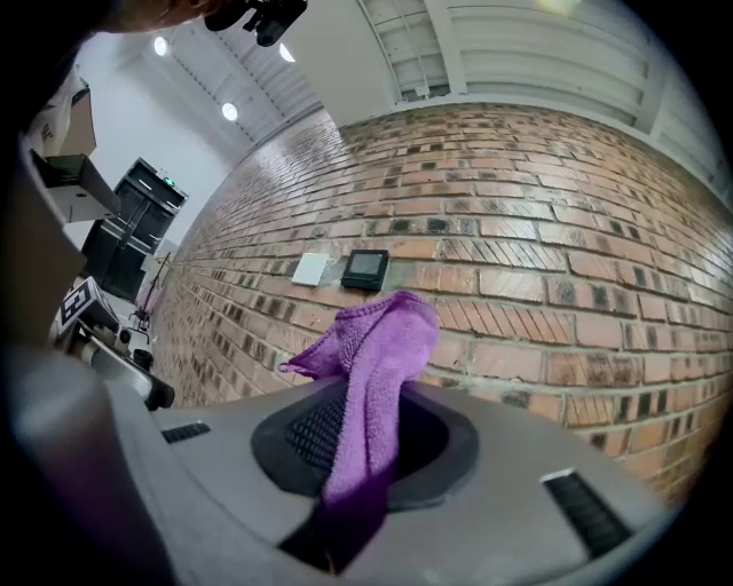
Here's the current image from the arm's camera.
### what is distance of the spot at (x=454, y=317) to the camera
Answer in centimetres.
25.7

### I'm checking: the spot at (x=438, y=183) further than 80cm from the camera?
No

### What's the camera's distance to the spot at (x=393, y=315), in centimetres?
10.6

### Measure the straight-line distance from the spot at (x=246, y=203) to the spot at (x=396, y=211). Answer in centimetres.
120.5

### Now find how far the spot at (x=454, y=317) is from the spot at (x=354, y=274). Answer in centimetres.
20.6

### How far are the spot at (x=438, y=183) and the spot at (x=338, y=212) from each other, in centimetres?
28.8

